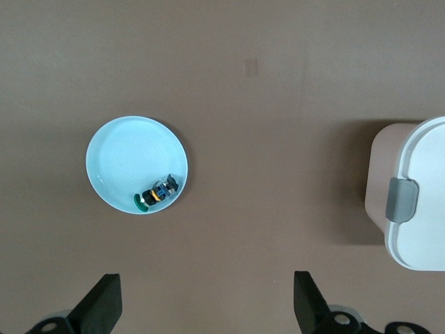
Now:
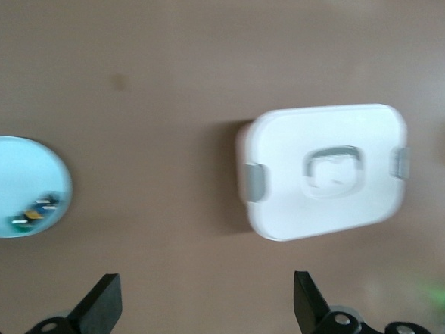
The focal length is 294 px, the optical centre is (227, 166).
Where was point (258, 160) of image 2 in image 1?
[408, 173]
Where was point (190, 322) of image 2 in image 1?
[283, 325]
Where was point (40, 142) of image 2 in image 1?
[166, 125]
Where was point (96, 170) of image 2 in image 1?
[214, 158]
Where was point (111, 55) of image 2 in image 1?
[245, 37]
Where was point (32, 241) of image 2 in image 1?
[148, 219]
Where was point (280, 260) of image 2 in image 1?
[394, 283]
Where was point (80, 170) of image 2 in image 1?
[199, 156]
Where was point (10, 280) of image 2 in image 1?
[127, 251]
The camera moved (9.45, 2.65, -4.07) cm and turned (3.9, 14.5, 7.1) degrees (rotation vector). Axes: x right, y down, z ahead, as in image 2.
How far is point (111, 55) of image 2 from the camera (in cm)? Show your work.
In image 1: (245, 37)
Lens distortion: small
With the camera's turn undone = (245, 37) rotated by (-3.9, -14.5, -7.1) degrees = (156, 61)
Disparity in x = 156 - 111 = 45 px
Pixels from centre = 156 - 227 = -71 px
Depth = (focal length · move right - pixels from centre · move ahead) / disparity = (294 · 9.45 - (-71) · (-4.07)) / 45 = (2778.3 - 288.97) / 45 = 2489.33 / 45 = 55.3 cm
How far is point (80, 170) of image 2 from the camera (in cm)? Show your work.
In image 1: (199, 156)
Lens distortion: small
With the camera's turn undone = (199, 156) rotated by (-3.9, -14.5, -7.1) degrees = (121, 185)
Disparity in x = 121 - 80 = 41 px
Pixels from centre = 121 - 227 = -106 px
Depth = (focal length · move right - pixels from centre · move ahead) / disparity = (294 · 9.45 - (-106) · (-4.07)) / 41 = (2778.3 - 431.42) / 41 = 2346.88 / 41 = 57.2 cm
